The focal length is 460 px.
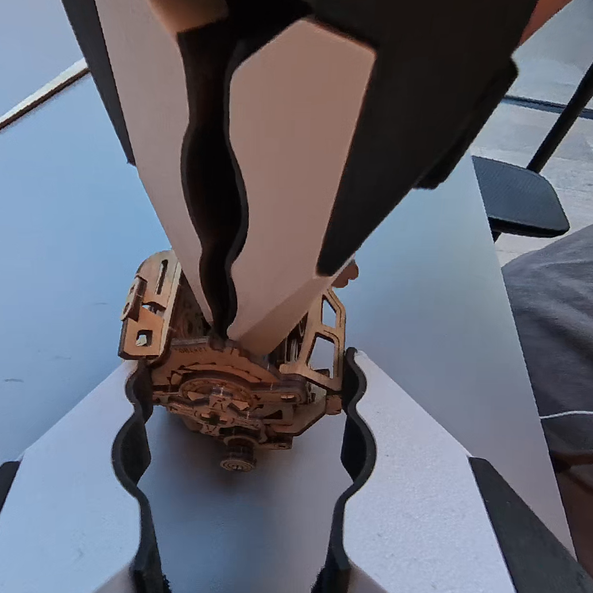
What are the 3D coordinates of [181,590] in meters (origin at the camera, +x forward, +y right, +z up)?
(0.140, -0.041, -0.103)

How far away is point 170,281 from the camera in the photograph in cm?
13.9

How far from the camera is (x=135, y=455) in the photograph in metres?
0.10

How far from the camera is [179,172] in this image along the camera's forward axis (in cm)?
11.0

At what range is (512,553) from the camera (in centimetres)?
6.9

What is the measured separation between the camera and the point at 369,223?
0.09 m

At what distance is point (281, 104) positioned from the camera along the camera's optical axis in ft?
0.28

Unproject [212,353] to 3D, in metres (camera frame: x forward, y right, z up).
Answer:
(0.126, -0.024, -0.017)

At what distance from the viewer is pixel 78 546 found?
0.06 meters

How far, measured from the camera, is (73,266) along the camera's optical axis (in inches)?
8.53

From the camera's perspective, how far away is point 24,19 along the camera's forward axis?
12.93 inches
